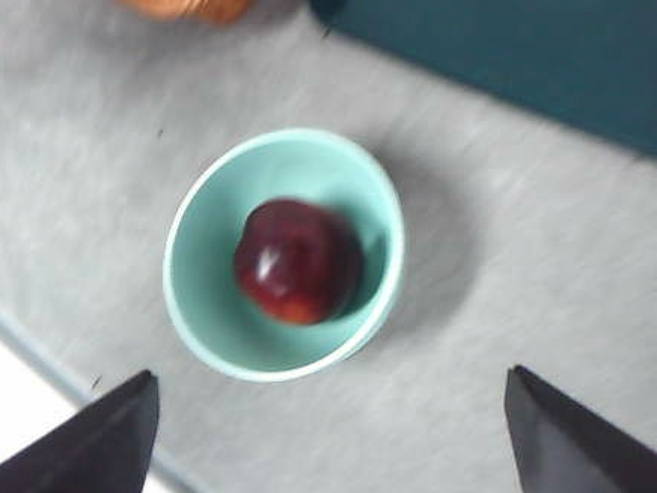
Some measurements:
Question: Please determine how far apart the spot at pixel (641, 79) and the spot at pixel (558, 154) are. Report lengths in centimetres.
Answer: I'd say 5.2 centimetres.

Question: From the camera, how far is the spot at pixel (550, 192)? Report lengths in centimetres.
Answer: Looks like 33.0 centimetres.

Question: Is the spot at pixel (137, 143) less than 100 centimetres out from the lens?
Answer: Yes.

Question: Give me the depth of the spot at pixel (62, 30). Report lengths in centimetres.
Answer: Close to 49.0 centimetres.

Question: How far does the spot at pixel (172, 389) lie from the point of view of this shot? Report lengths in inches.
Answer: Roughly 14.7 inches from the viewpoint.

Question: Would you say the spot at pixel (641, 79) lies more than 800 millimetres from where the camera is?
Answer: No.

